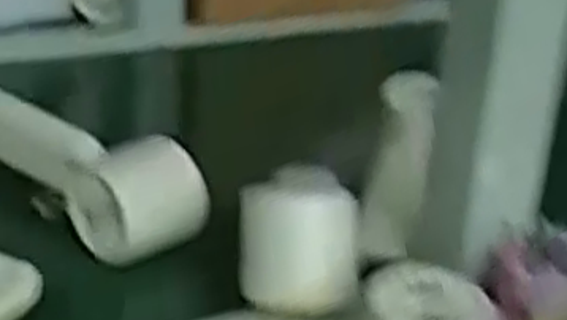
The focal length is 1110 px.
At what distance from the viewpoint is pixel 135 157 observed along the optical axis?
1.914ft

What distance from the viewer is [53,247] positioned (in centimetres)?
66.2

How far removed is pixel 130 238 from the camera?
581 millimetres

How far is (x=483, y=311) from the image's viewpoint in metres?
0.48

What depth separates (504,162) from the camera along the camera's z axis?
20.98 inches

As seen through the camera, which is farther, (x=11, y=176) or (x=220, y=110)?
(x=220, y=110)

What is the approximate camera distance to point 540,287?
0.53m

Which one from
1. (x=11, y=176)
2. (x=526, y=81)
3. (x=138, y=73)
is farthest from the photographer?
(x=138, y=73)

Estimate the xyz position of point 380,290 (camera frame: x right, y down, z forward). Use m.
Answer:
(0.044, 0.059, 0.506)

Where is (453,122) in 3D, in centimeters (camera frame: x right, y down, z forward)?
(7.9, -1.7, 52.5)

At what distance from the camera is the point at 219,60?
3.047ft

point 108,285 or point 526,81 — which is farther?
point 108,285

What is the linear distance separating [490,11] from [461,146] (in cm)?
6.8

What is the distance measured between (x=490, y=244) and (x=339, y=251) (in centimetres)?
7.3

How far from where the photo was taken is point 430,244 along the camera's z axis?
56.0 cm

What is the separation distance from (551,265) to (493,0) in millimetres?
129

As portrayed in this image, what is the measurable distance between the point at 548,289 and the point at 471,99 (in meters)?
0.10

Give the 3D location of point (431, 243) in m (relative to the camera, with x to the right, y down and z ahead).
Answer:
(0.073, 0.041, 0.558)

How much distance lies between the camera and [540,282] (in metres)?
0.53

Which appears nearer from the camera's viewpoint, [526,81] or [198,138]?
[526,81]

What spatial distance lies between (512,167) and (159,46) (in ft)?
1.45

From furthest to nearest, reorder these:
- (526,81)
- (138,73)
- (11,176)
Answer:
(138,73) → (11,176) → (526,81)

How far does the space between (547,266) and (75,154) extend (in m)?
0.26
